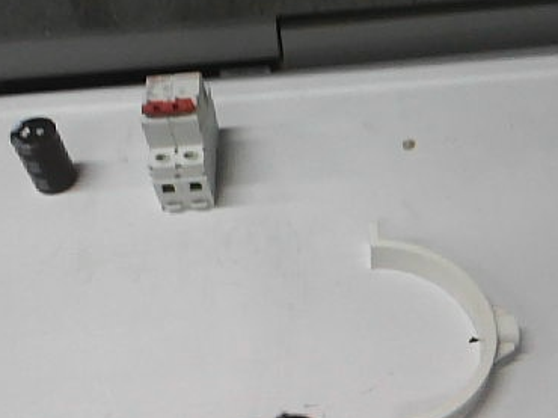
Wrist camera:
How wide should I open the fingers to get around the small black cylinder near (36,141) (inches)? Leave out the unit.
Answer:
1.1
